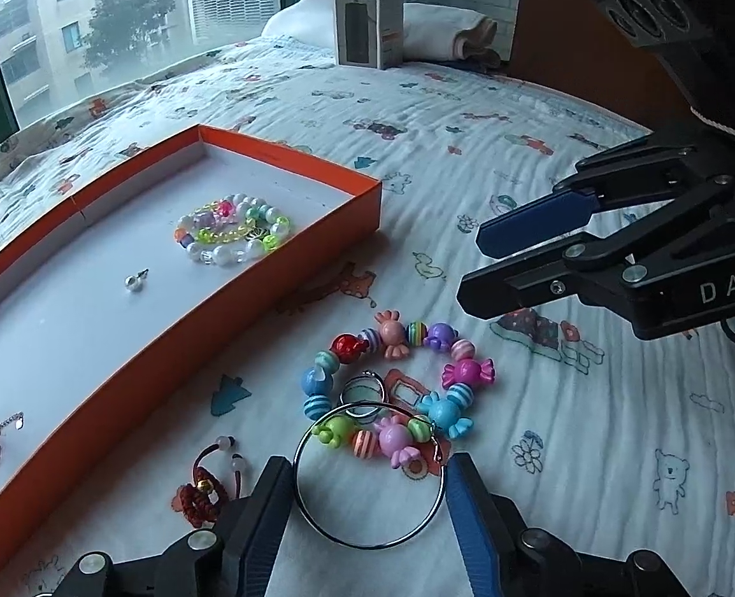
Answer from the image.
Let me know the depth of the surface at (283, 270). Measure in cm. Round it.
=> 17 centimetres
Please estimate how far the surface at (595, 238) lies from the surface at (207, 263). Measure in cm. Round it.
=> 18 centimetres
Tell me how far into the scene the orange tray at (268, 294) sits, measured from the camera. Measure in cm. Round it. Write "null" for anything that's not in the picture.
=> 17 centimetres
